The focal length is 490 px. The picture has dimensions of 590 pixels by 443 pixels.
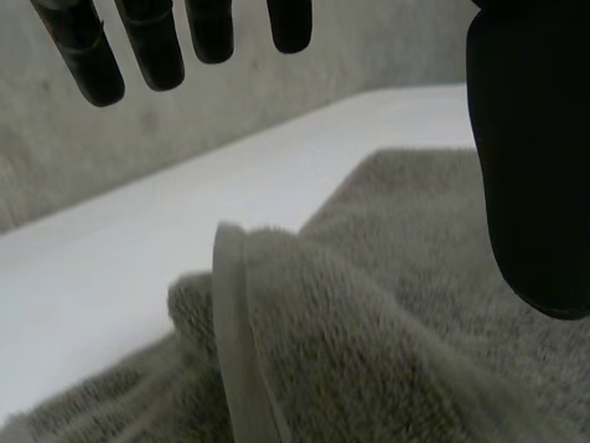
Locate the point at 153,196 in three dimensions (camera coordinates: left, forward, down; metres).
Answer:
(0.178, 0.611, -0.031)

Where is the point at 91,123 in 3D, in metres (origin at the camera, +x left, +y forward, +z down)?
(0.265, 0.631, -0.128)

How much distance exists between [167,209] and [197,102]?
225 millimetres

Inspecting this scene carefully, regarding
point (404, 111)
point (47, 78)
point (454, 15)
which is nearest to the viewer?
point (47, 78)

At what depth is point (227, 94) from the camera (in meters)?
0.752

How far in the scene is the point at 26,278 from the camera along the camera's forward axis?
1.507 ft

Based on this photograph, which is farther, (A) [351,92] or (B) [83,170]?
(A) [351,92]

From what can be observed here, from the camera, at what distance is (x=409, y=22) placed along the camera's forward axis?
99.1 cm

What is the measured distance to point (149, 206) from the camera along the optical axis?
58.2cm

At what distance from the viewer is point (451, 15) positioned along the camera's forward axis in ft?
3.529

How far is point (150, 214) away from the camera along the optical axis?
562 mm

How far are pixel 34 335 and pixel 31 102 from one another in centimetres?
33.7

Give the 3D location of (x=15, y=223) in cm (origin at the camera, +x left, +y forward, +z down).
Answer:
(34.0, 59.2, 0.3)

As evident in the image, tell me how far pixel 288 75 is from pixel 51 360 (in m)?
0.610

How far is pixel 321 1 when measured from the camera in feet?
2.743

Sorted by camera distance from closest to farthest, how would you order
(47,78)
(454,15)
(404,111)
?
(47,78) → (404,111) → (454,15)

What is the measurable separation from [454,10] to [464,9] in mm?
41

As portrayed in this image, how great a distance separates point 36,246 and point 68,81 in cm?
21.6

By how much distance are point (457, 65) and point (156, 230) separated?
88.4 centimetres

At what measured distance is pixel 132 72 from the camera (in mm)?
652

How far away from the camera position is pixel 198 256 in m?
0.450

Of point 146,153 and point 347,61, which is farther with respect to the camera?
point 347,61

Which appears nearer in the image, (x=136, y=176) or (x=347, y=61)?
(x=136, y=176)
